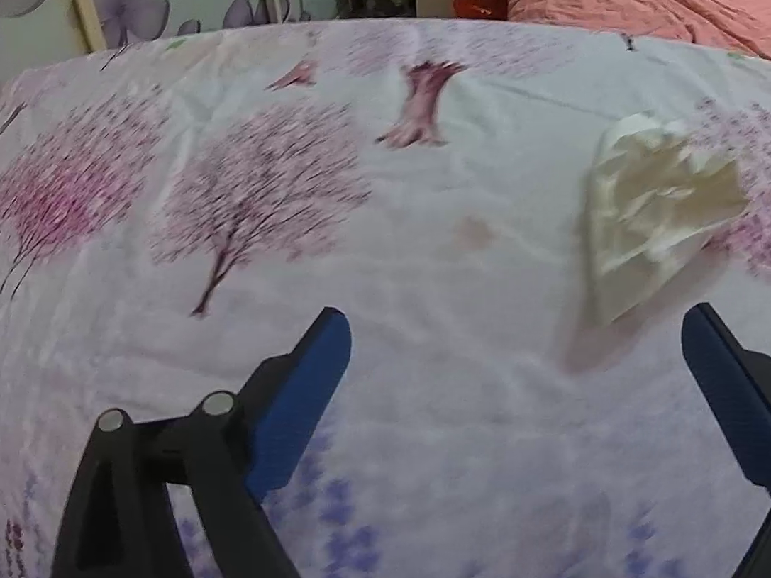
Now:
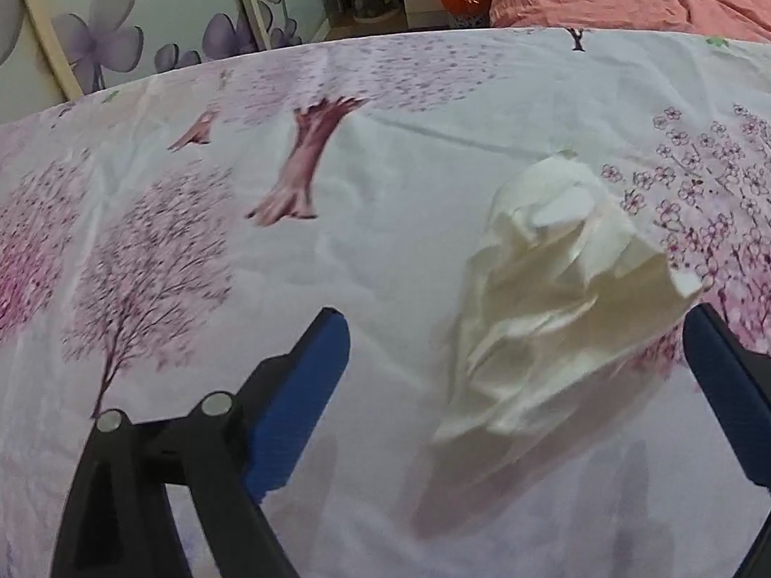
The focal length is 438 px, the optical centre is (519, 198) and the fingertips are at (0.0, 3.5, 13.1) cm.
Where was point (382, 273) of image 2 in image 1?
[513, 186]
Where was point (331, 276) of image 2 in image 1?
[469, 187]
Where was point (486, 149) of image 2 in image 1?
[577, 109]
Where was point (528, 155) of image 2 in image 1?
[609, 117]
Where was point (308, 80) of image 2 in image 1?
[407, 46]
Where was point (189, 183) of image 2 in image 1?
[302, 114]
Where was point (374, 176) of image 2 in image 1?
[491, 119]
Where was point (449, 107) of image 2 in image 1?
[540, 78]
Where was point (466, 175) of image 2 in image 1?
[565, 126]
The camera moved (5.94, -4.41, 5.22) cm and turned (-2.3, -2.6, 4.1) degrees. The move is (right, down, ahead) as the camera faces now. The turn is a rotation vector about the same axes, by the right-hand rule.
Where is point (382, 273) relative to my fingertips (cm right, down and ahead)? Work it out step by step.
In image 1: (513, 186)
Lens distortion: small
Corrected for the turn = (513, 186) rotated by (2.3, 2.6, -4.1) degrees = (531, 168)
Disparity in x = 531 - 382 = 149 px
Pixels from centre = 531 - 519 = 12 px
Depth = (focal length × move right - pixels from centre × move ahead) / disparity = (438 × 5.94 - 12 × 5.22) / 149 = (2601.72 - 62.64) / 149 = 2539.08 / 149 = 17.0 cm
Right of the camera ≈ -5.6 cm
Down from the camera ≈ 3.1 cm
From the fingertips = (right, down, depth) - fingertips = (-5.6, 3.1, 17.0) - (0.0, 3.5, 13.1) = (-5.6, -0.4, 3.9) cm
Between the fingers? no
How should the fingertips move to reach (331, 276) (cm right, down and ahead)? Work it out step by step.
In image 1: (469, 187)
Lens distortion: too large to triangulate
Estimated depth ≈ 15.9 cm
Right of the camera ≈ -7.4 cm
Down from the camera ≈ 3.1 cm
From the fingertips = (right, down, depth) - fingertips = (-7.4, 3.1, 15.9) - (0.0, 3.5, 13.1) = (-7.4, -0.4, 2.8) cm
Between the fingers? no
